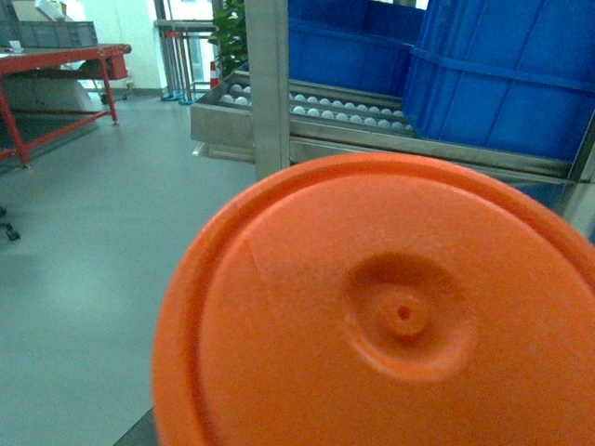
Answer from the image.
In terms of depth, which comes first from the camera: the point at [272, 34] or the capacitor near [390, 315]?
Pretty sure it's the capacitor near [390, 315].
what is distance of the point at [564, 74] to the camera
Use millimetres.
Looks like 710 mm.
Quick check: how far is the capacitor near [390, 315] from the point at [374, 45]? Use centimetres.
Roughly 121.6 cm in a straight line.
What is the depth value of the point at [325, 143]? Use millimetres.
It's 717 mm away.
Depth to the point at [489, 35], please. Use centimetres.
69.3 cm from the camera.
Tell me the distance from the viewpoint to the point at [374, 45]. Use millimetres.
It's about 1123 mm away.
